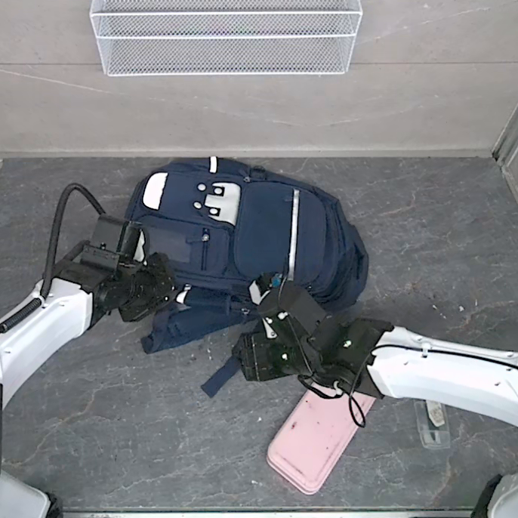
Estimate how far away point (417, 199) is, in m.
1.162
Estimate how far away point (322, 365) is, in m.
0.649
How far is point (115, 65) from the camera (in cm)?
97.6
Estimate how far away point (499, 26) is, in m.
1.029
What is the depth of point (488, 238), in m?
1.095
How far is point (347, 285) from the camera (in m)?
0.936
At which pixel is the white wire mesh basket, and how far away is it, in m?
(140, 34), 0.956 m
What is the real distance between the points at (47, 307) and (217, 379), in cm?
41.8
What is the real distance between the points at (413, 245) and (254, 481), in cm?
54.4
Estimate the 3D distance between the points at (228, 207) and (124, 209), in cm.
19.8
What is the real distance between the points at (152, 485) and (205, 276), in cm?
31.9
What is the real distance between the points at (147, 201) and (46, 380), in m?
0.362
